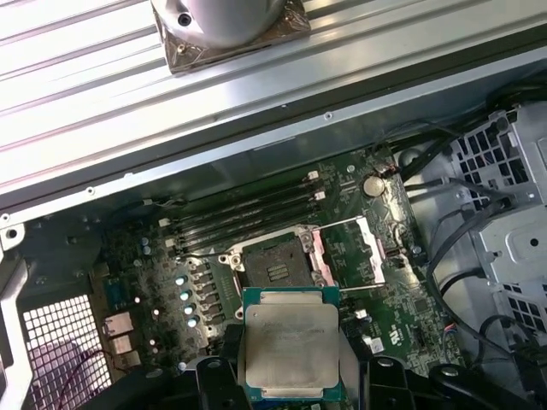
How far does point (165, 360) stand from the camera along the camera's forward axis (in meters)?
0.321

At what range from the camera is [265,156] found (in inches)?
10.20

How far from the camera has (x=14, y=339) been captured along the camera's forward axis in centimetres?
19.8

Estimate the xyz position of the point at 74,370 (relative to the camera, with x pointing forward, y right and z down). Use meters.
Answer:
(0.249, -0.146, 0.120)

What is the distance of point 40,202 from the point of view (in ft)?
0.615

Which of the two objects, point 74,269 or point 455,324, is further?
point 455,324

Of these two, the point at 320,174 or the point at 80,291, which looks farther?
the point at 320,174

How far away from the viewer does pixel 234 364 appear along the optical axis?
120 mm

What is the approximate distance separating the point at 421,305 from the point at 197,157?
25.9cm

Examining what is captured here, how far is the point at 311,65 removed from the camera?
36.8 centimetres

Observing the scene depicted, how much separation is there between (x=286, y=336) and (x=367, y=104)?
0.424 feet

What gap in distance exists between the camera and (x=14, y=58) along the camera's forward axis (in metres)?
0.375

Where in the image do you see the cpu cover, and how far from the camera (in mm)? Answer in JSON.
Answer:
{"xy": [352, 251], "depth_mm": 328}

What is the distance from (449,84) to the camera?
0.612 ft

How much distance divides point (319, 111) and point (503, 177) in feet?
0.638

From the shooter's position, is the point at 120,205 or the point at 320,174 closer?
the point at 120,205

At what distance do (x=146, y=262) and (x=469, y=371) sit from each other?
11.52 inches

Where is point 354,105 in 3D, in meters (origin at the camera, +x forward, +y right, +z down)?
(0.187, 0.046, -0.057)
